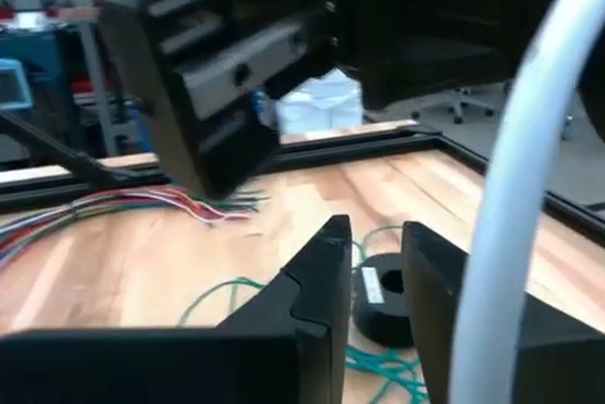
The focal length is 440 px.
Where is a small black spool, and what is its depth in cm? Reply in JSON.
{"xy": [381, 320], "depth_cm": 31.0}
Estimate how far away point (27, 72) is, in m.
2.098
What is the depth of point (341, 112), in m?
2.049
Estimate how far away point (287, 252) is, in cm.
45.3
